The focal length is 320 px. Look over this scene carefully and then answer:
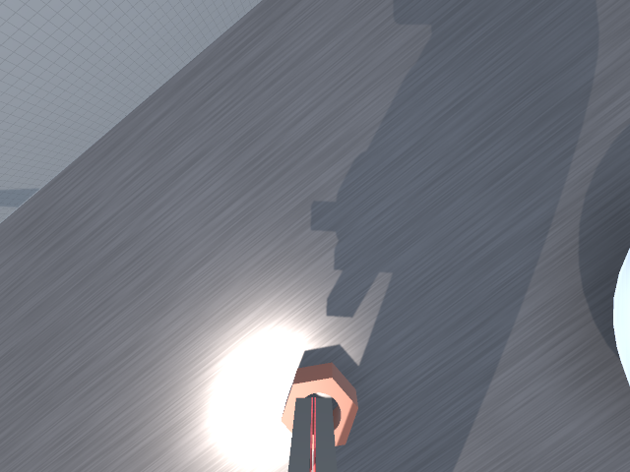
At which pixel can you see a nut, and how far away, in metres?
(331, 385), 0.176 metres

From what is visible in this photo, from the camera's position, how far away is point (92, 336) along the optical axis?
205 millimetres

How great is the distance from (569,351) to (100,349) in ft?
0.95

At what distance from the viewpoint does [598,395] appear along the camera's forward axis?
0.19 meters

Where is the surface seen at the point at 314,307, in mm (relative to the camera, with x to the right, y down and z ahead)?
(0, 44, 196)

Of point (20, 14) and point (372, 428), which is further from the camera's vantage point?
point (20, 14)

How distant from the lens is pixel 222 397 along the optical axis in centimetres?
20.1

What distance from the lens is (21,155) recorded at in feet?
1.53

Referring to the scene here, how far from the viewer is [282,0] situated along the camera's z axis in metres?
0.19

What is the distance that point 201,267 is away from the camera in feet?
0.65

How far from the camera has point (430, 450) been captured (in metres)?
0.19

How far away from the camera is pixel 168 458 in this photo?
204mm

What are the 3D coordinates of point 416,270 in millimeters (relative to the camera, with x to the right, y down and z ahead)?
(62, 21, 192)

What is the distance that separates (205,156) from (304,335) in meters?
0.13

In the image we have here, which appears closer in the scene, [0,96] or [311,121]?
[311,121]

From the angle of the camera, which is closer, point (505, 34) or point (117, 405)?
point (505, 34)

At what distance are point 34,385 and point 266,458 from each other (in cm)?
16.0

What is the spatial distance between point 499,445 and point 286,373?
0.14 metres
